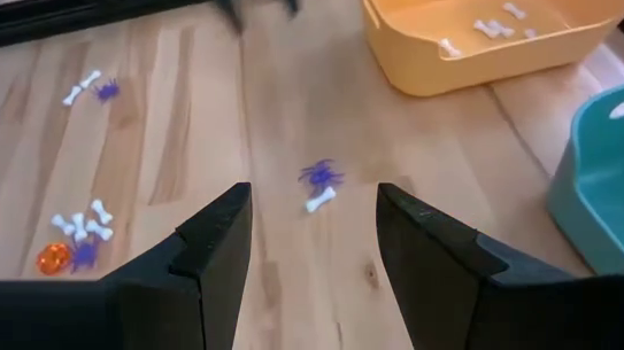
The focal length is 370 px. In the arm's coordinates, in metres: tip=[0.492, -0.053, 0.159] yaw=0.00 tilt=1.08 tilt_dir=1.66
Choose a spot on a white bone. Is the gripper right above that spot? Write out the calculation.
White bone: at (315, 202)
Where the gripper would land: (346, 336)
Error right in the picture ≈ -0.013 m
Error up in the picture ≈ 0.091 m
Picture right, in the arm's axes = (cos(yaw), sin(yaw)) = (cos(0.00), sin(0.00)) = (1.000, 0.000)
Picture up, in the arm's axes = (-sin(yaw), cos(yaw)) = (0.000, 1.000)
Move = error right * picture right + error up * picture up = -0.013 * (1.000, 0.000) + 0.091 * (0.000, 1.000) = (-0.013, 0.091) m
New position = tip + move = (0.492, -0.053) + (-0.013, 0.091) = (0.479, 0.038) m
Distance to move = sqrt((-0.013)^2 + 0.091^2) = 0.092 m
Lined up (within 0.02 m)? 0.092 >= 0.02, so no
